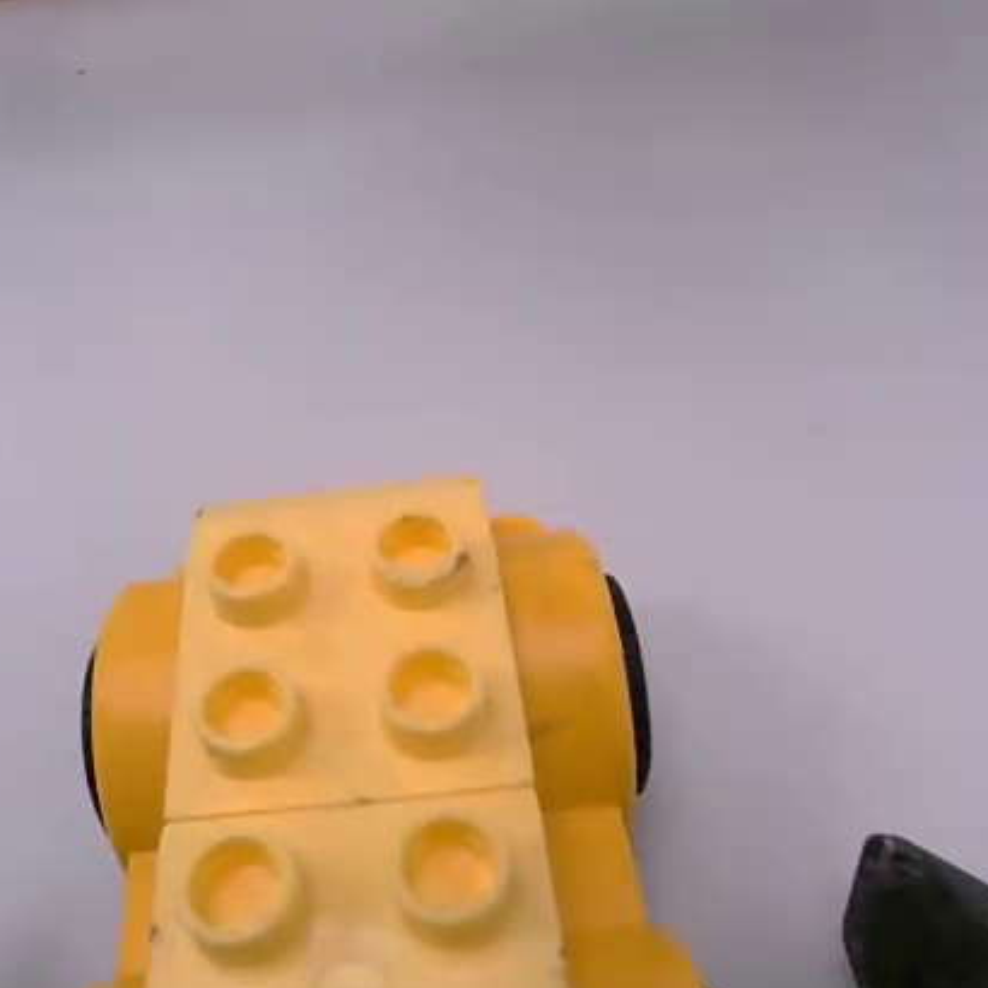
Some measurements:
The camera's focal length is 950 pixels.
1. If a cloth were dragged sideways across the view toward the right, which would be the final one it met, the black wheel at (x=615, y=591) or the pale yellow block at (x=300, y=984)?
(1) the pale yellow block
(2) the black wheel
(2)
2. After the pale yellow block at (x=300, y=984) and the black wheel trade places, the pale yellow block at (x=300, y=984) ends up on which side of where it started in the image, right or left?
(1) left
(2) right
(2)
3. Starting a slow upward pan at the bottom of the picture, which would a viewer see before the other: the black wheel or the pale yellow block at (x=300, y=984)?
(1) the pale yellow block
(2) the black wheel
(1)
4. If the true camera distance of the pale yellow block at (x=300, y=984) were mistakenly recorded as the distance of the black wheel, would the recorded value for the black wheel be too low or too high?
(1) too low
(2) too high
(1)
